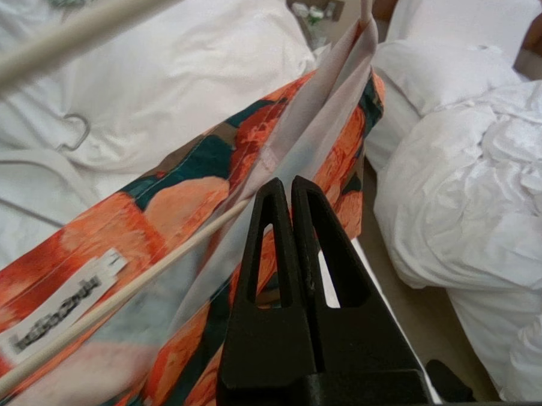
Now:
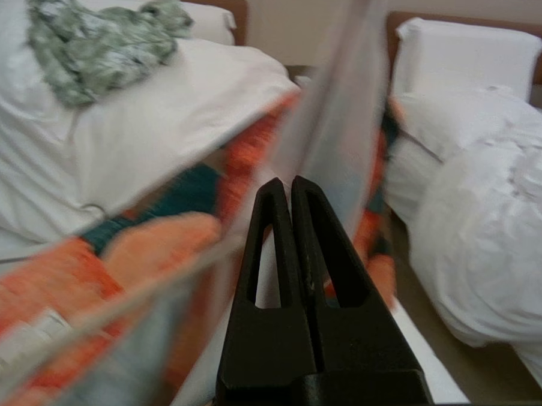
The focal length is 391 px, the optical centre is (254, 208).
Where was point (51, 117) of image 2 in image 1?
[36, 14]
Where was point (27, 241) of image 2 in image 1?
[4, 144]
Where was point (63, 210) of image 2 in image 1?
[45, 117]
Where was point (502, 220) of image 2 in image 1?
[463, 180]
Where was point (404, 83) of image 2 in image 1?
[400, 29]
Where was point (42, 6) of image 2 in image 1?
out of view
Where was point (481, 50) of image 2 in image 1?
[482, 5]
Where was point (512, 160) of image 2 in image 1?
[485, 124]
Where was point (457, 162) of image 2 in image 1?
[435, 120]
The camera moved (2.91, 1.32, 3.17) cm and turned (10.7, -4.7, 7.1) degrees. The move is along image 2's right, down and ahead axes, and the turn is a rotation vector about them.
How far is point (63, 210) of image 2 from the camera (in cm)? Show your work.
Same point in image 1: (45, 117)
Lens distortion: small
Corrected for the turn = (45, 117) rotated by (-10.7, 4.7, -7.1) degrees = (83, 216)
Disparity in x = 83 - 63 = 20 px
Pixels from centre = 83 - 254 = -171 px
Depth = (focal length * move right - pixels from centre * move ahead) / disparity = (391 * 2.91 - (-171) * 3.17) / 20 = (1137.81 - (-542.07)) / 20 = 1679.88 / 20 = 84.0 cm
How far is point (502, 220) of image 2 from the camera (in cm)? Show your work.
Same point in image 1: (463, 180)
Lens distortion: small
Corrected for the turn = (463, 180) rotated by (-10.7, 4.7, -7.1) degrees = (505, 225)
Disparity in y = 225 - 220 = 5 px, too small to triangulate
Depth by eye ~ 107.3 cm
